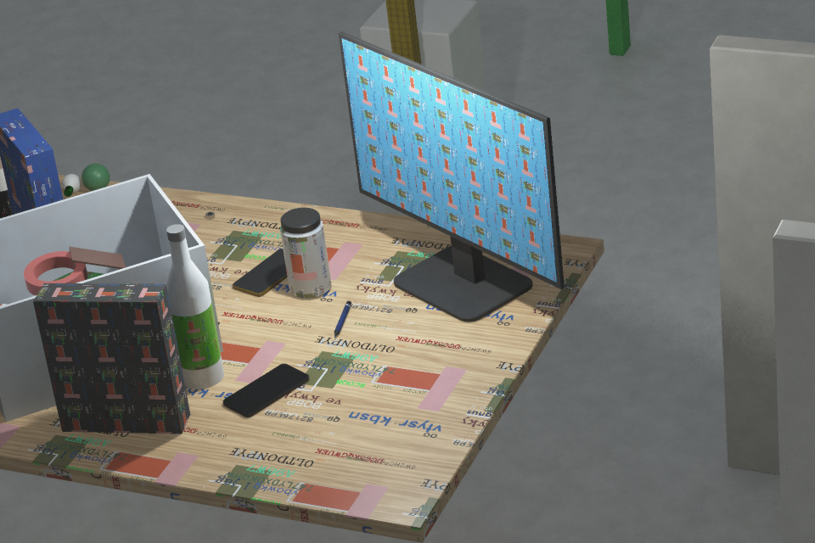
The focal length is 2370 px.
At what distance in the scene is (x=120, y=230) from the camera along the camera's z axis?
14.247 feet

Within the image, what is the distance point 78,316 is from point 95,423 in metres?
0.216

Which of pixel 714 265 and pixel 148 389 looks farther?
pixel 714 265

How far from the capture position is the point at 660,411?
16.937 feet

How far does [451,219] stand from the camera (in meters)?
4.231

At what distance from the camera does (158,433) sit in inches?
157.46

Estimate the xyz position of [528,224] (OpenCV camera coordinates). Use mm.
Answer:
(207, -81, 4056)

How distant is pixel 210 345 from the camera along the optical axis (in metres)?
4.070

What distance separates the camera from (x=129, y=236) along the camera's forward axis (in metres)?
4.356

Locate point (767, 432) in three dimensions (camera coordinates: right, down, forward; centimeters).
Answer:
(73.8, 33.0, 487.6)

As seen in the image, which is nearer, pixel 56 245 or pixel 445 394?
pixel 445 394

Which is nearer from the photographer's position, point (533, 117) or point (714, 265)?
point (533, 117)

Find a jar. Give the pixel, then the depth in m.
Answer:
(305, 253), 4.258 m

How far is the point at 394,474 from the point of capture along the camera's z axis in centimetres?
383.0

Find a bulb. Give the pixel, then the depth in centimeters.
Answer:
(70, 184), 472.5 centimeters

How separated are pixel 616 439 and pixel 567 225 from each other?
3.011 feet

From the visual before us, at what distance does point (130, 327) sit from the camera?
12.763ft

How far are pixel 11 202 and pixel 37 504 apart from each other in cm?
88.6

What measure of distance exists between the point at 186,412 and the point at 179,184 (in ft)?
7.593
